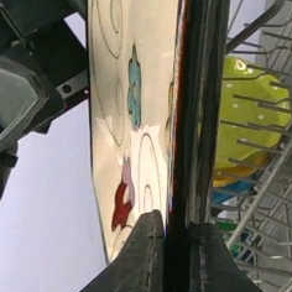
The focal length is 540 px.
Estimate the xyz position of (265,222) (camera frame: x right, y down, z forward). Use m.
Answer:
(0.159, 0.101, 0.697)

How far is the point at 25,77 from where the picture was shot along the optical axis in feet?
0.879

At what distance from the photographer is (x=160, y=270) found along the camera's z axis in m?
0.097

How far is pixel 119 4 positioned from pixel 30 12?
17.0cm

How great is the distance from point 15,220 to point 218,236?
85.7cm

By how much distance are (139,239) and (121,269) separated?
19 mm

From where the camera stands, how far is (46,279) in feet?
3.057

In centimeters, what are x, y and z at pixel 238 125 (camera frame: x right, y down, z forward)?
(10.8, -2.4, 61.7)

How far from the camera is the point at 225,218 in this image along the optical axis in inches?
28.99

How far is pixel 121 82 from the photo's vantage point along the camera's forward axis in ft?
0.651

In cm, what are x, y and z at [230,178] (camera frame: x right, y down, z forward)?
(10.6, 4.1, 65.6)

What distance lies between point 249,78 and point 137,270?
610 millimetres

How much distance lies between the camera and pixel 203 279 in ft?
0.300

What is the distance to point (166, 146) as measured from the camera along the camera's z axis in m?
0.130

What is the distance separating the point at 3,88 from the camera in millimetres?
287

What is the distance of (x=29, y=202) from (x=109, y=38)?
754 millimetres

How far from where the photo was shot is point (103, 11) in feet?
0.750
